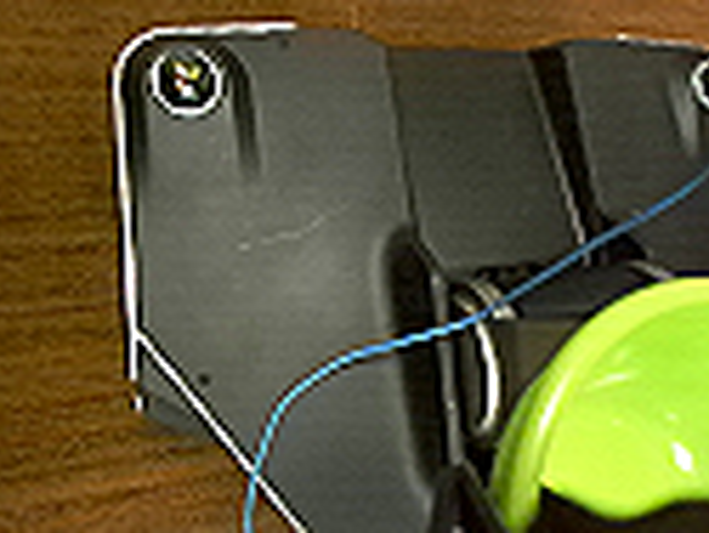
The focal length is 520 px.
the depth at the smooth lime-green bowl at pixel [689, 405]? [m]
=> 0.134
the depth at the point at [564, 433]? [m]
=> 0.140
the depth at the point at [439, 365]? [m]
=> 0.377
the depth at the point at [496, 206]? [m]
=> 0.504
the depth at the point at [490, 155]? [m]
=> 0.517
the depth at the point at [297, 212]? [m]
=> 0.427
